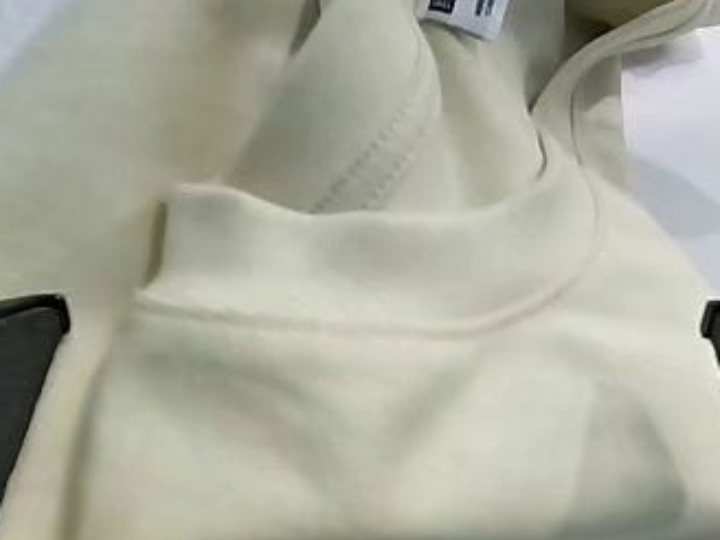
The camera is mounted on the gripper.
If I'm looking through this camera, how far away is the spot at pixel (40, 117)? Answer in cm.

roughly 11.1 centimeters

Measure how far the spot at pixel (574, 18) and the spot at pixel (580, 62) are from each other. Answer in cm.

roughly 1.6 centimeters

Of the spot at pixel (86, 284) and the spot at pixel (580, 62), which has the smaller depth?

the spot at pixel (86, 284)

